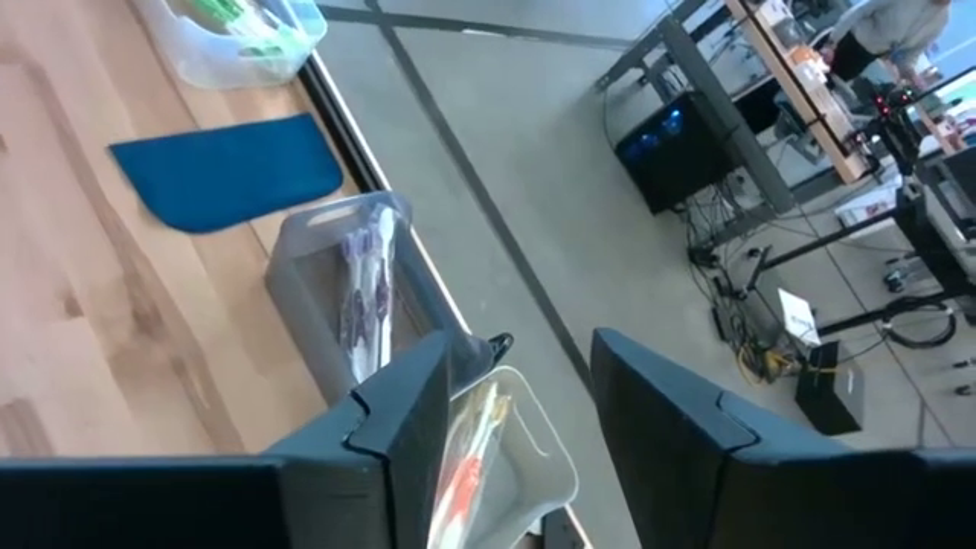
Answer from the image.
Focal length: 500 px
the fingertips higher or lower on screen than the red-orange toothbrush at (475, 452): Higher.
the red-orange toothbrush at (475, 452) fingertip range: 36 centimetres.
